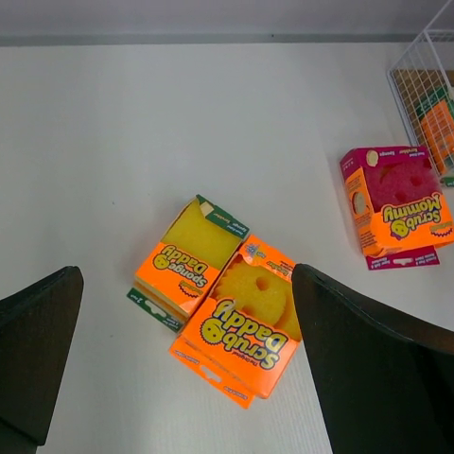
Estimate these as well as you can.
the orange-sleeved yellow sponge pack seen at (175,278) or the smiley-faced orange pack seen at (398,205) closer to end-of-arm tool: the orange-sleeved yellow sponge pack
